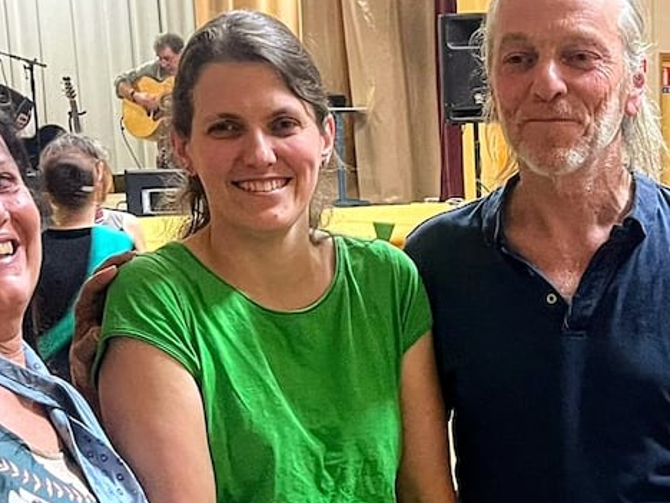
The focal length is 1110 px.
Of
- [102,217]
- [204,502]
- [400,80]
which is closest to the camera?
[204,502]

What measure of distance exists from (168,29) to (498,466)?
28.2 feet

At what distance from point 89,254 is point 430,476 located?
6.12 feet

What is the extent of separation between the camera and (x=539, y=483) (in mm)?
1418

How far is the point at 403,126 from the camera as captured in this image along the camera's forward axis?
930cm

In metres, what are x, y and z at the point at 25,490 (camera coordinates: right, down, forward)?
(-0.29, 0.23, 1.02)

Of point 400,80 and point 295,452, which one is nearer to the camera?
point 295,452

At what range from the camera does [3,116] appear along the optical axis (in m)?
1.20

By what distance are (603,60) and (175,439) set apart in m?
0.72

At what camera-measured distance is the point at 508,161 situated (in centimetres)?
166

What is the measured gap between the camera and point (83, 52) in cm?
930

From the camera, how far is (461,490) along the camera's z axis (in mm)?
1500

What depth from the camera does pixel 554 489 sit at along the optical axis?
141cm

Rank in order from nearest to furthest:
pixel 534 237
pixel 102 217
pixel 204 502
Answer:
pixel 204 502
pixel 534 237
pixel 102 217

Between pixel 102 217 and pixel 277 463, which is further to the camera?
pixel 102 217

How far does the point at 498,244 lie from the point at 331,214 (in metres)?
0.23

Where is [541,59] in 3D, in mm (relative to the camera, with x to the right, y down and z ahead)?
(260, -242, 1433)

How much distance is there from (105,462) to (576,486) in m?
0.61

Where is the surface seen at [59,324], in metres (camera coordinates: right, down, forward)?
(-0.70, 0.19, 2.78)

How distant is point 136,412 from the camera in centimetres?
121

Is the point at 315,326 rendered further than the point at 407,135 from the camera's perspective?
No

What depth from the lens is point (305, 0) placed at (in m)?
9.20

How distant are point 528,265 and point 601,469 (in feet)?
0.89
